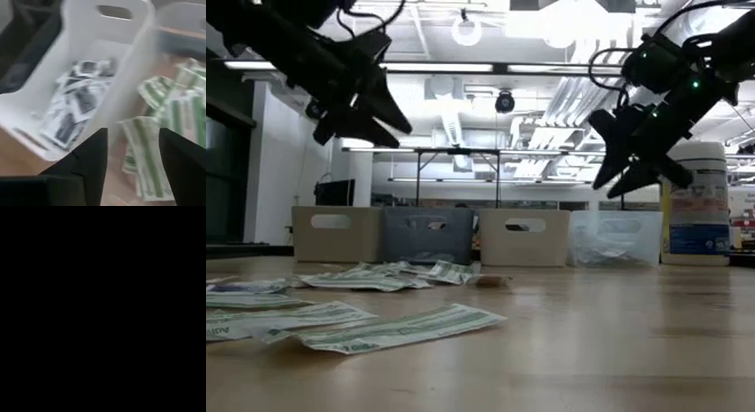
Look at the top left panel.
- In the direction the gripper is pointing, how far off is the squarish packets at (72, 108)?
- Roughly 11.8 cm.
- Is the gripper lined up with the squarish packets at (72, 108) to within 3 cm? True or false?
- False.
